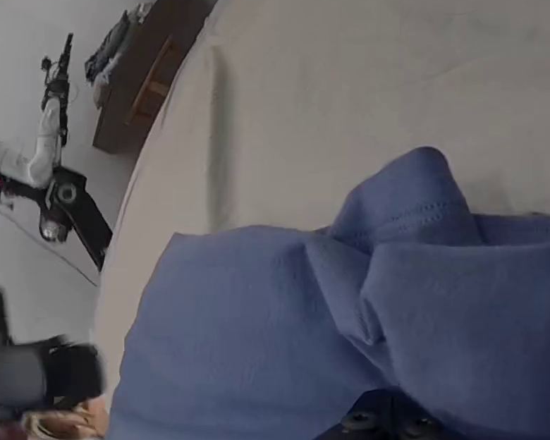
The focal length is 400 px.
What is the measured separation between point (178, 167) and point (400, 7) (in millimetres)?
399

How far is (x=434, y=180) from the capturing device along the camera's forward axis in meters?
0.10

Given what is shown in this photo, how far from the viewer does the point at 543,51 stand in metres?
0.10

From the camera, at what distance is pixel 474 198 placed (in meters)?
0.11

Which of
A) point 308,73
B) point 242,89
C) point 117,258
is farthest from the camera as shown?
point 117,258

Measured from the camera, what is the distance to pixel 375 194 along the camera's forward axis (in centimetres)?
12.1

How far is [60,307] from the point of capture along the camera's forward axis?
2077 millimetres

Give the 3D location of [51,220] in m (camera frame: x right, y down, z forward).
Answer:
(-0.983, -0.003, 1.609)

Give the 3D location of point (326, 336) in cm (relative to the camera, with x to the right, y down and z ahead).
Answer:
(1.5, 3.7, 12.4)

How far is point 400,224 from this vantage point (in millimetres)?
112

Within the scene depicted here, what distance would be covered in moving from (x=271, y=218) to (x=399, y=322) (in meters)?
0.13

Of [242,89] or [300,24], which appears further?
[242,89]

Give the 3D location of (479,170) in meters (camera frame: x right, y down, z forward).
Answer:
(0.060, -0.015, 0.107)

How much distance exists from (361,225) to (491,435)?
74 mm

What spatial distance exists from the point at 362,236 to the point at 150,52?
1.68m

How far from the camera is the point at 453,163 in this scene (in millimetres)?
117

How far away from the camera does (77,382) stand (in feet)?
0.69

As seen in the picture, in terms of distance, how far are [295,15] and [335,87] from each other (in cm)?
18.5

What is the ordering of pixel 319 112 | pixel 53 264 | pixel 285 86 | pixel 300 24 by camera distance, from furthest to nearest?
pixel 53 264
pixel 300 24
pixel 285 86
pixel 319 112

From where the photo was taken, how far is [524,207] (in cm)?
9.0

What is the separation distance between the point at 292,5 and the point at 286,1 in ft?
0.14

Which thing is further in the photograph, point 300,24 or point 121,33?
point 121,33
